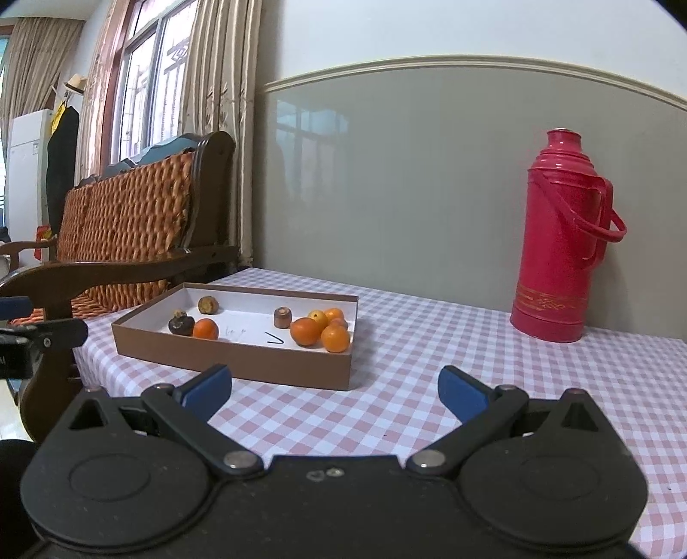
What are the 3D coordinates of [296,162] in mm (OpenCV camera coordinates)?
(-106, -349, 820)

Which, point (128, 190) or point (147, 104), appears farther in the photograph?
point (147, 104)

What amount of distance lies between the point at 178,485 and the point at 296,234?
851mm

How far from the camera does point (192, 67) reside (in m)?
0.82

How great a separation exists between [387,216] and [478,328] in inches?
13.49

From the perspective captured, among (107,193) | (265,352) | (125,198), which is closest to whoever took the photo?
(265,352)

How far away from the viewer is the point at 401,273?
74.6cm

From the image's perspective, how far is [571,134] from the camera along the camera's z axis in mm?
399

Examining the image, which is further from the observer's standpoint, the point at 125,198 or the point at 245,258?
the point at 125,198

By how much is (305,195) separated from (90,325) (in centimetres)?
61.1

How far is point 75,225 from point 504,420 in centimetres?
196.4

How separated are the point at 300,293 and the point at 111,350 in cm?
32.5

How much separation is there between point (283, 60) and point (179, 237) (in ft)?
2.03

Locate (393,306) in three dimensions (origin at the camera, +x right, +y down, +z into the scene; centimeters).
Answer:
(11.6, 2.9, 63.1)

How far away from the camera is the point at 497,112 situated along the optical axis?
1.788ft

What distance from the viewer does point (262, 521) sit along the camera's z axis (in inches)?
1.59

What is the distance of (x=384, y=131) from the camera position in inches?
26.94

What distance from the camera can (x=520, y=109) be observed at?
0.52 m

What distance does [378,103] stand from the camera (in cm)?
67.1

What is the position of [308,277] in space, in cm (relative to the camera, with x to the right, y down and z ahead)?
(-7.4, -4.0, 88.1)

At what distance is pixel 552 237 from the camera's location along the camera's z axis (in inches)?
17.23

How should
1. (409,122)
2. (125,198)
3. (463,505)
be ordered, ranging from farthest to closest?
(125,198) → (409,122) → (463,505)

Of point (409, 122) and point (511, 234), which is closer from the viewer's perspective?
point (511, 234)
